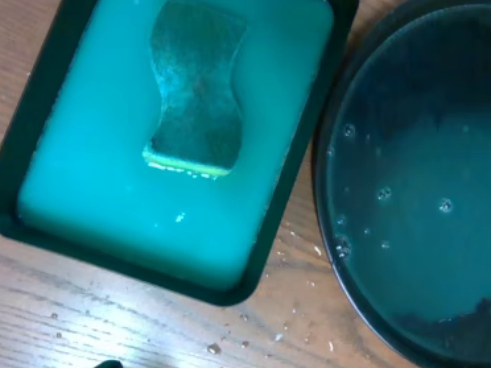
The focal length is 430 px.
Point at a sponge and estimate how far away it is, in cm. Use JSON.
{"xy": [194, 103], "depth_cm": 31.1}
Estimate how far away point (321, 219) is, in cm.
34.8
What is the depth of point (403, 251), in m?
0.377
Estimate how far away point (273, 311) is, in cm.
35.5
